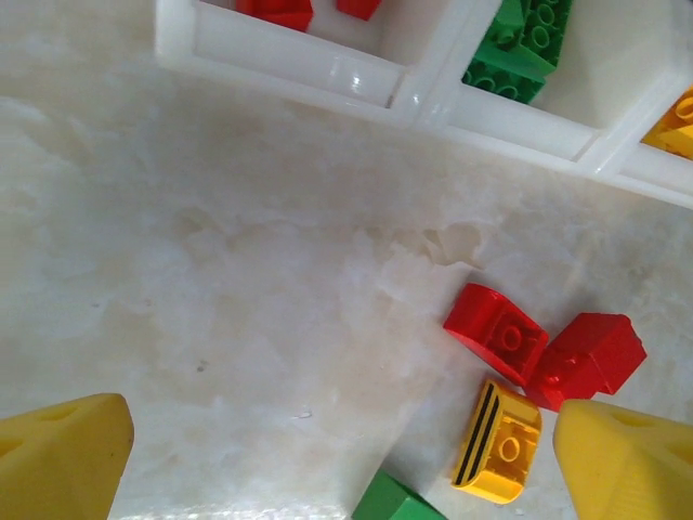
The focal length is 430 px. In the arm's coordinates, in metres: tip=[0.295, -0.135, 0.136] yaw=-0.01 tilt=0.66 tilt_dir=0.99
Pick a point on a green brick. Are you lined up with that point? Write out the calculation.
Green brick: at (388, 498)
Where the gripper would land if lowered straight down: (244, 354)
Error right in the image ≈ 0.068 m
Error up in the image ≈ -0.070 m
Image right, in the arm's axes = (cos(yaw), sin(yaw)) = (cos(-0.01), sin(-0.01)) = (1.000, -0.010)
Image up, in the arm's axes = (-sin(yaw), cos(yaw)) = (0.010, 1.000)
Move = error right × image right + error up × image up = 0.068 × (1.000, -0.010) + (-0.070) × (0.010, 1.000) = (0.067, -0.071) m
New position = tip + move = (0.295, -0.135) + (0.067, -0.071) = (0.362, -0.206) m
Distance to move = √(0.067² + (-0.071)²) = 0.098 m
Lined up (within 0.02 m)? 0.098 ≥ 0.02, so no
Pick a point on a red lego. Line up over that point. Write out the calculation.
Red lego: at (484, 320)
Where the gripper would land if lowered straight down: (244, 354)
Error right in the image ≈ 0.126 m
Error up in the image ≈ 0.016 m
Image right, in the arm's axes = (cos(yaw), sin(yaw)) = (cos(-0.01), sin(-0.01)) = (1.000, -0.010)
Image up, in the arm's axes = (-sin(yaw), cos(yaw)) = (0.010, 1.000)
Move = error right × image right + error up × image up = 0.126 × (1.000, -0.010) + 0.016 × (0.010, 1.000) = (0.126, 0.015) m
New position = tip + move = (0.295, -0.135) + (0.126, 0.015) = (0.421, -0.120) m
Distance to move = √(0.126² + 0.015²) = 0.127 m
Already lined up (within 0.02 m)? 0.127 ≥ 0.02, so no
